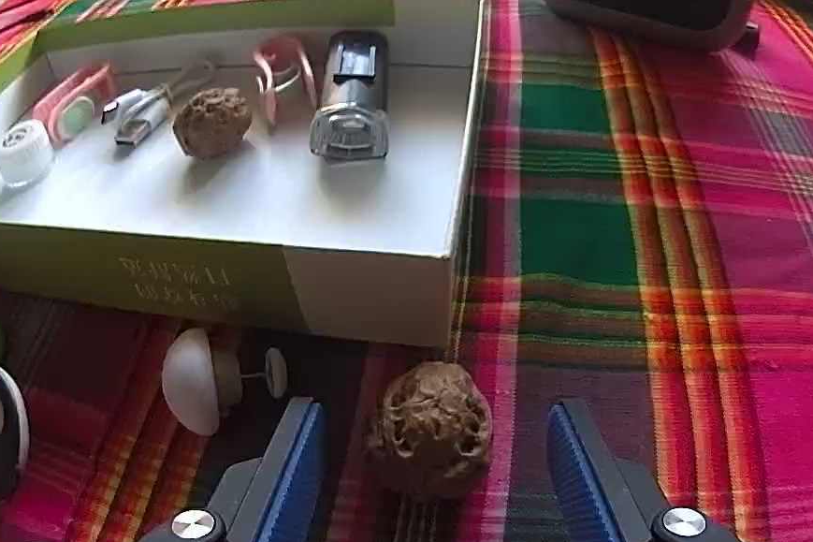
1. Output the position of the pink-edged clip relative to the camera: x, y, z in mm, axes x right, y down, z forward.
(-162, -72, 219)
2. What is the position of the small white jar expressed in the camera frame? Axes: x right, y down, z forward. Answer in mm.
(-168, -47, 190)
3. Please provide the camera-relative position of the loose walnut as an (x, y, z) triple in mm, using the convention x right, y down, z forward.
(0, 32, 109)
